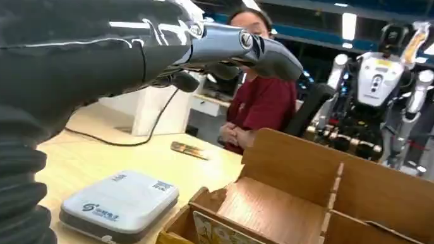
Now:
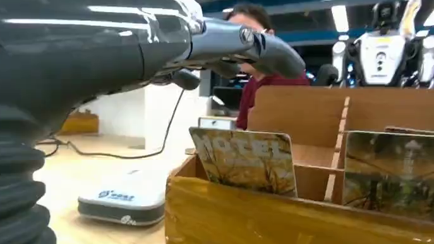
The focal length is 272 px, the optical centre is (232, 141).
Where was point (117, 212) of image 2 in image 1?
[99, 230]
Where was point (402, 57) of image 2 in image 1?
[396, 84]
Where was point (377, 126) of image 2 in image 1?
[360, 197]
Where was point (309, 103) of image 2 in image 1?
[305, 158]
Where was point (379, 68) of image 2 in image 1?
[373, 90]
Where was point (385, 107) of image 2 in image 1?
[374, 181]
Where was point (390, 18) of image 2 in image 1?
[395, 43]
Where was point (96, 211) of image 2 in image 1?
[78, 224]
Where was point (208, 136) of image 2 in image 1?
[210, 223]
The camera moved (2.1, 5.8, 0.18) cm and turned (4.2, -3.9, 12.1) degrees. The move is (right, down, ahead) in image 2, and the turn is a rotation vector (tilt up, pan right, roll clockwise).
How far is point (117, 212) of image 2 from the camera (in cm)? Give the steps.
In image 1: (99, 230)
Lens distortion: small
With the camera's turn undone = (99, 230) rotated by (-4.2, 3.9, -12.1) degrees = (141, 274)
Parallax in y = 274 - 212 = 62 px
Pixels from centre = 274 - 141 = 133 px
Depth = (focal length × move down - pixels from centre × move ahead) / parallax = (272 × 5.8 - 133 × 0.18) / 62 = (1577.6 - 23.94) / 62 = 1553.66 / 62 = 25.1 cm
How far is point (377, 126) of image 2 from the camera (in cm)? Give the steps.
In image 1: (360, 197)
Lens distortion: small
With the camera's turn undone = (360, 197) rotated by (-4.2, 3.9, -12.1) degrees = (397, 189)
Parallax in y = 189 - 126 = 63 px
Pixels from centre = 189 - 141 = 48 px
Depth = (focal length × move down - pixels from centre × move ahead) / parallax = (272 × 5.8 - 48 × 0.18) / 63 = (1577.6 - 8.64) / 63 = 1568.96 / 63 = 24.9 cm
